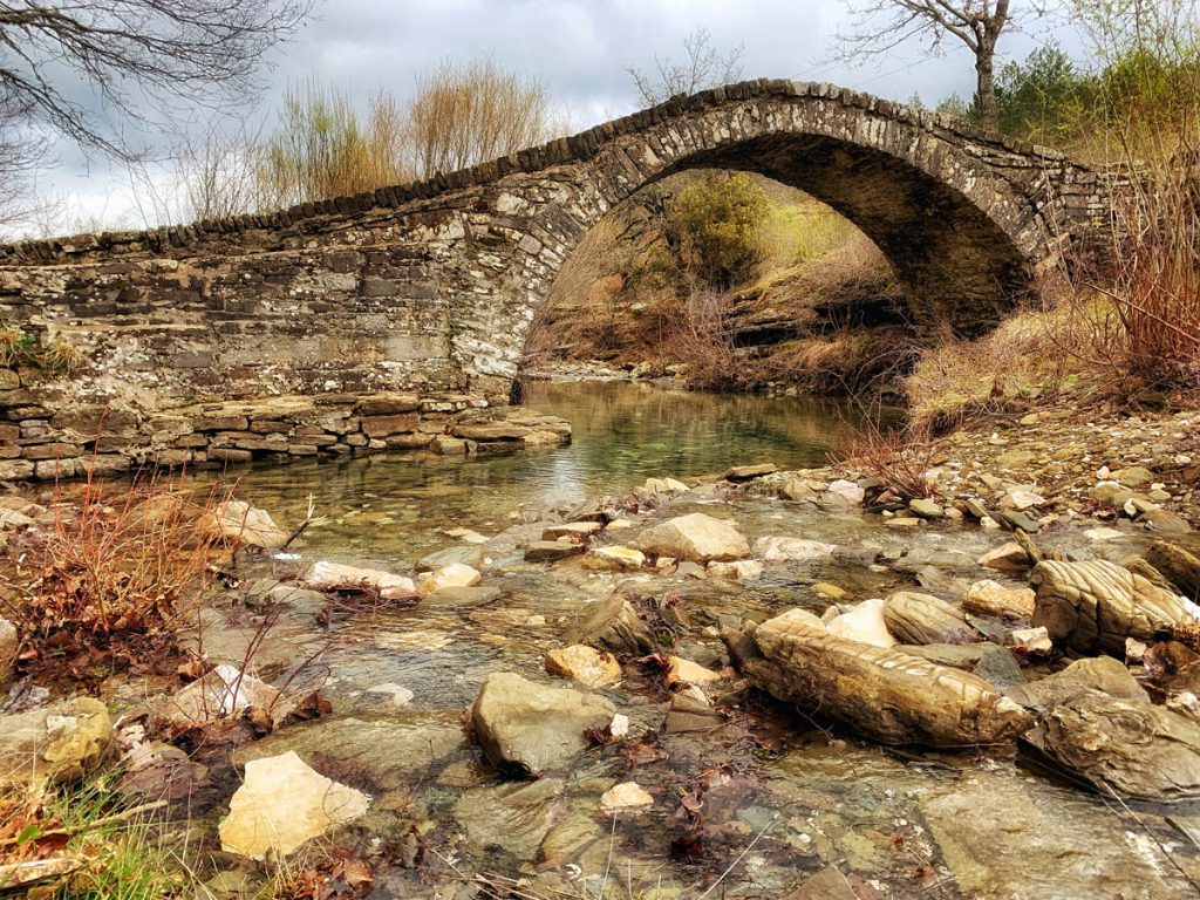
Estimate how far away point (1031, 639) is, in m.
2.273
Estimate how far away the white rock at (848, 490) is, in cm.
496.5
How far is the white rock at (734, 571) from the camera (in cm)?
332.8
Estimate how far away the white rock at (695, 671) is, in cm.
221.9
